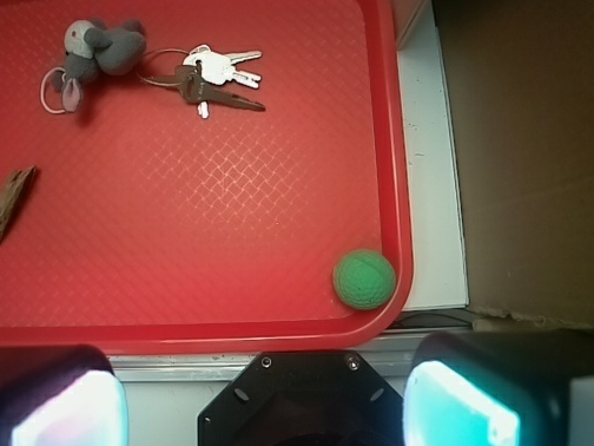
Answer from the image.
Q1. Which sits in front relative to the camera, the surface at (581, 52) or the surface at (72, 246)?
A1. Closer: the surface at (581, 52)

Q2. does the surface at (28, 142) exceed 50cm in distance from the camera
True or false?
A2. False.

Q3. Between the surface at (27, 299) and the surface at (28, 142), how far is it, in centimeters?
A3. Straight line: 12.4cm.

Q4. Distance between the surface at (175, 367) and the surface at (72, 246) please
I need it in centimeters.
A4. My estimate is 12.1cm.

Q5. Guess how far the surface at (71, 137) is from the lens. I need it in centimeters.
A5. 28.6cm, roughly.

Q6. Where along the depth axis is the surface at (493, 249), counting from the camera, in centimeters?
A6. Close to 26.4cm.

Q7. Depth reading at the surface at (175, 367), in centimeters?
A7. Around 27.4cm.

